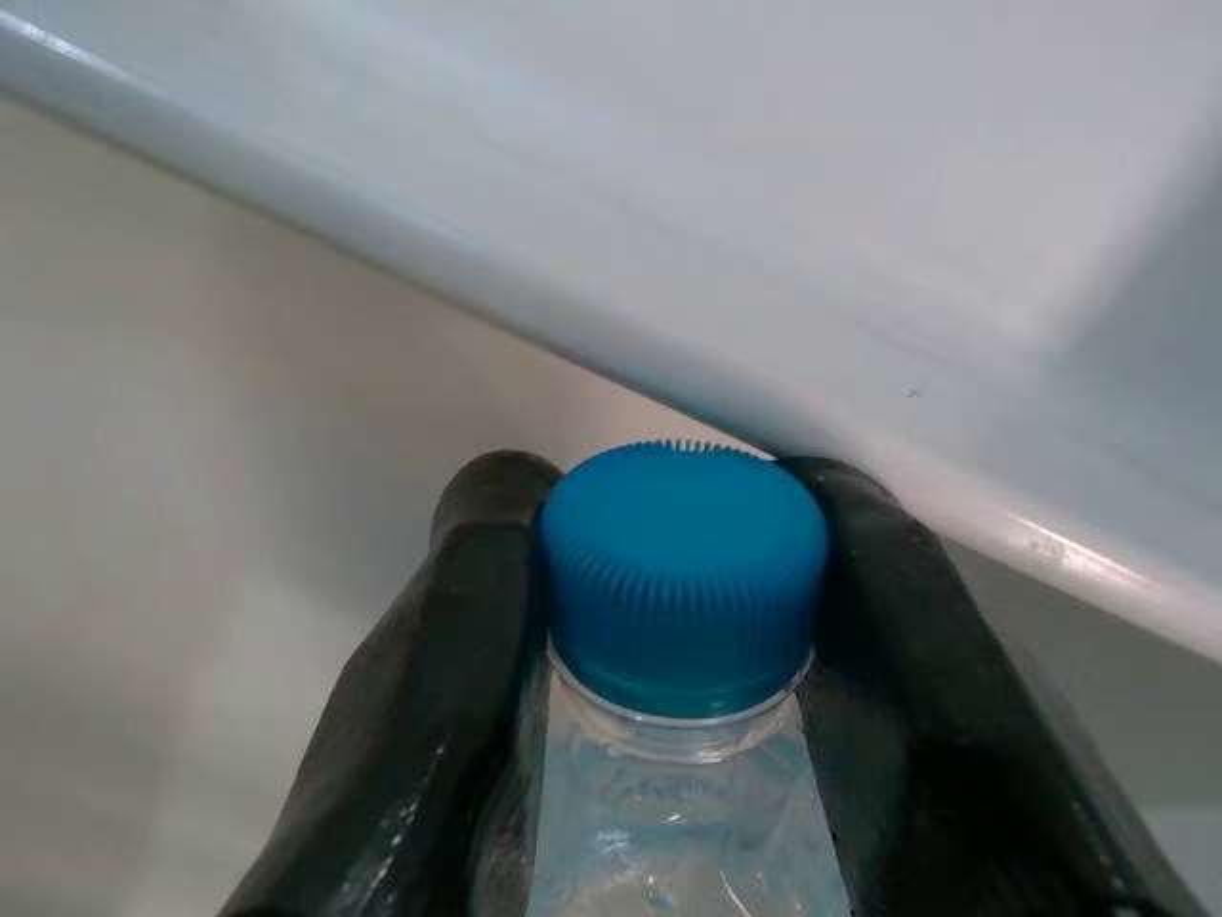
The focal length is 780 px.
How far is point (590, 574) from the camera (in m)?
0.074
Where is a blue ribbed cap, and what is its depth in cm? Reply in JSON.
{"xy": [684, 553], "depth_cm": 7.5}
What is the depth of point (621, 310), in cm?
8.4
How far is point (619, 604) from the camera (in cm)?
7.3
